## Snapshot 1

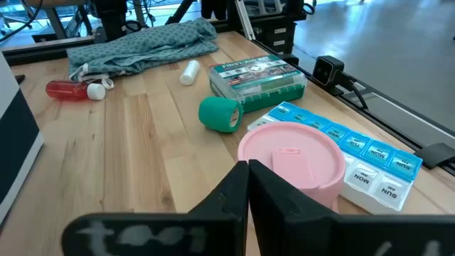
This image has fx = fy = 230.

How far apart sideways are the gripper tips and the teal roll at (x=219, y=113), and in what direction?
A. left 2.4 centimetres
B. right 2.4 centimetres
A
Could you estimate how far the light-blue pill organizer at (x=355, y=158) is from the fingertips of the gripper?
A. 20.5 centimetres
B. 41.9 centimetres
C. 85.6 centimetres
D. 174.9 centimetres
A
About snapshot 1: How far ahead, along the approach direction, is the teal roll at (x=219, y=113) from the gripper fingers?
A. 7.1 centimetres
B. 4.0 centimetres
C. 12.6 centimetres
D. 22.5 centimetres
D
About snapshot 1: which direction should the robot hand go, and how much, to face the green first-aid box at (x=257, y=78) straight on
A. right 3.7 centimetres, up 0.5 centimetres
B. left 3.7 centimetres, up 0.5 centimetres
A
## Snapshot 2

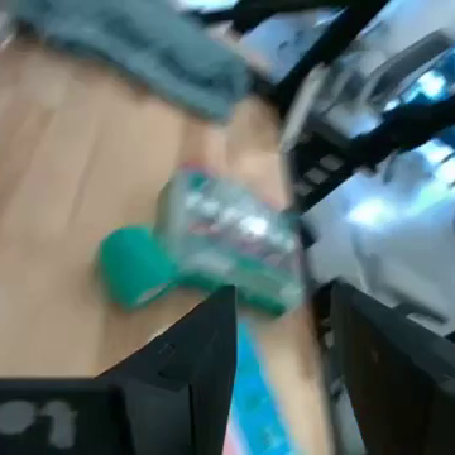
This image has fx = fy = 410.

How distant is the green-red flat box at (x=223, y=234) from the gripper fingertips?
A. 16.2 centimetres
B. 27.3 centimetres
B
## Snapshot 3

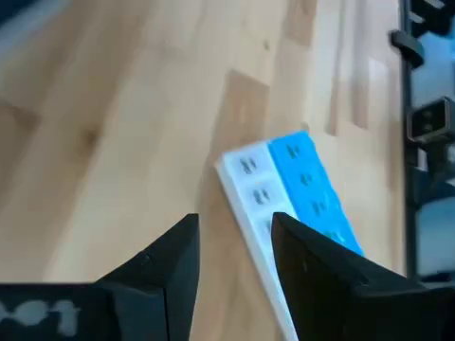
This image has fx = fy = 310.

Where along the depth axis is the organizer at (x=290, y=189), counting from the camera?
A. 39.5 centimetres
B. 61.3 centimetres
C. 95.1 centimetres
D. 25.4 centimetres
D
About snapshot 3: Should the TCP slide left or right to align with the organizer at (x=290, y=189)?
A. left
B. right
B
